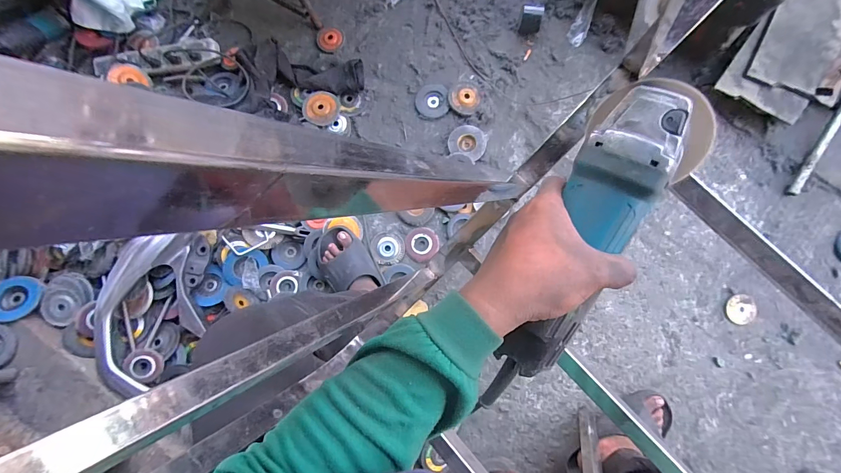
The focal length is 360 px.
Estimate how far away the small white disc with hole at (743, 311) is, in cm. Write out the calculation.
Edges: (724, 309), (757, 309)
Physical size ≈ 8.0 cm
Size in the image = 757 − 724 = 33 px
Depth = focal length × physical size ÷ size in the image = 360 × 8.0 ÷ 33 = 87.3 cm
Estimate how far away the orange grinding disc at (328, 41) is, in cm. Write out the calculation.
Edges: (316, 39), (344, 39)
Physical size ≈ 7.7 cm
Size in the image = 344 − 316 = 28 px
Depth = focal length × physical size ÷ size in the image = 360 × 7.7 ÷ 28 = 99.0 cm
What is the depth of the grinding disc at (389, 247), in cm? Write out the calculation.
Edges: (369, 246), (404, 246)
Physical size ≈ 8.9 cm
Size in the image = 404 − 369 = 35 px
Depth = focal length × physical size ÷ size in the image = 360 × 8.9 ÷ 35 = 91.5 cm
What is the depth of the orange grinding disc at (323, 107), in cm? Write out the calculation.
Edges: (302, 109), (339, 109)
Physical size ≈ 10.0 cm
Size in the image = 339 − 302 = 37 px
Depth = focal length × physical size ÷ size in the image = 360 × 10.0 ÷ 37 = 97.3 cm
